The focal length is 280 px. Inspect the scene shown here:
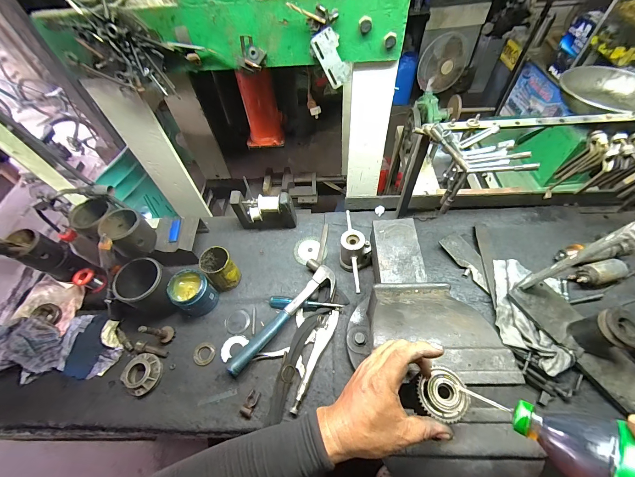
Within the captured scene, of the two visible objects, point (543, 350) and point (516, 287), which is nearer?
point (543, 350)

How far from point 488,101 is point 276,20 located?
1.658m

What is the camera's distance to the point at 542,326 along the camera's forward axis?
2.074ft

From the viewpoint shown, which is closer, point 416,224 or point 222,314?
point 222,314

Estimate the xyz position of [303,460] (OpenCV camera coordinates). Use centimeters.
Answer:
(-1.6, 25.1, 31.2)

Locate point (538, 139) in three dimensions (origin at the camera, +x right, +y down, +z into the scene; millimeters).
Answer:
(737, -329, 919)

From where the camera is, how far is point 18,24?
4.347 ft

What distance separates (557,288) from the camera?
699 millimetres

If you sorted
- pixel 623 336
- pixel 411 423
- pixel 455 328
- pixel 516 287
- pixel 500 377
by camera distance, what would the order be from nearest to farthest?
pixel 411 423 → pixel 500 377 → pixel 455 328 → pixel 623 336 → pixel 516 287

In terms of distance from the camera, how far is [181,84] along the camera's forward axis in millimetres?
927

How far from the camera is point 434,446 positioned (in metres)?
0.336

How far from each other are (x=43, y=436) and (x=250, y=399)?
0.494m

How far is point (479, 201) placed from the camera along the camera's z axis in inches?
33.46

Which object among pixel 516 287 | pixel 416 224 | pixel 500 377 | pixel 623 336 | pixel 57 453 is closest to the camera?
pixel 500 377

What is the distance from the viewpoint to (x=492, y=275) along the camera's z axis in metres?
0.720

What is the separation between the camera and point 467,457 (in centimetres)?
33.0

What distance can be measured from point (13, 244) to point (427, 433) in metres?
0.951

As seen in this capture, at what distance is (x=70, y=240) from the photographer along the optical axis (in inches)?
27.19

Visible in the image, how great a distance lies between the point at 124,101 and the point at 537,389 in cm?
120.2

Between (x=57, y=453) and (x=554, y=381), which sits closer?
(x=554, y=381)

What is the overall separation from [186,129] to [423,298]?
106.9 cm

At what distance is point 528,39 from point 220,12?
61.64 inches

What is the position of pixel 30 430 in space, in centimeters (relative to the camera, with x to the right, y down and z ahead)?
(-64.2, 43.0, 61.9)
